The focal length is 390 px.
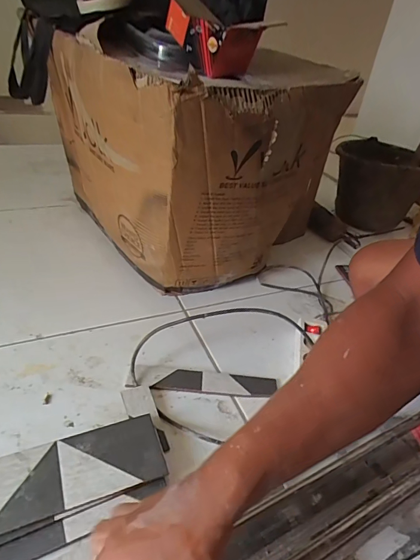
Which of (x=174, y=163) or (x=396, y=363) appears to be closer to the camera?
(x=396, y=363)

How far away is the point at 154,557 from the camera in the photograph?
10.50 inches

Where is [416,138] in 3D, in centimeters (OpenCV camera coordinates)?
(73.2, -50.3, 139.1)

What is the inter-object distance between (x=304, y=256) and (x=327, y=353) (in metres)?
0.783

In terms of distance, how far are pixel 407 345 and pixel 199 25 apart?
20.58 inches

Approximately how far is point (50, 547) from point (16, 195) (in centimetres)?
95.9

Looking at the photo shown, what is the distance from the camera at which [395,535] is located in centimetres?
48.5

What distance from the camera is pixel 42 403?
0.583 m

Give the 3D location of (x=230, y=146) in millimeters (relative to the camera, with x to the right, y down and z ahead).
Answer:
(30, -195, 570)

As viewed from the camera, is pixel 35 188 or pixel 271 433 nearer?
pixel 271 433

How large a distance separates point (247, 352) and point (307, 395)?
16.59 inches

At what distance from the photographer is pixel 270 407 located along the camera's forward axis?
1.023 ft

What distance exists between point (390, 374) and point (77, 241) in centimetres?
82.9

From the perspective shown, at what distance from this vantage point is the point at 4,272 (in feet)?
2.863

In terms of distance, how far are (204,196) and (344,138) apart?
73.8 centimetres

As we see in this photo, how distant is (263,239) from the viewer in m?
0.815

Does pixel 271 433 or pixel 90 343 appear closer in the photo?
pixel 271 433

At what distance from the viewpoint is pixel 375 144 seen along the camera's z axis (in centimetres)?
126.1

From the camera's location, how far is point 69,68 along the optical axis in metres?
0.680

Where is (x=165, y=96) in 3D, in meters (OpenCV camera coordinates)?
(-0.057, -0.236, 0.504)

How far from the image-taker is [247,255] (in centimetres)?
80.6

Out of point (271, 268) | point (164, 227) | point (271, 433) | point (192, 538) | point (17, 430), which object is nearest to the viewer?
point (192, 538)

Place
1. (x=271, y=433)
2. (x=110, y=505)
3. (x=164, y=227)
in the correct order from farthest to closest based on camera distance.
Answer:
1. (x=164, y=227)
2. (x=110, y=505)
3. (x=271, y=433)
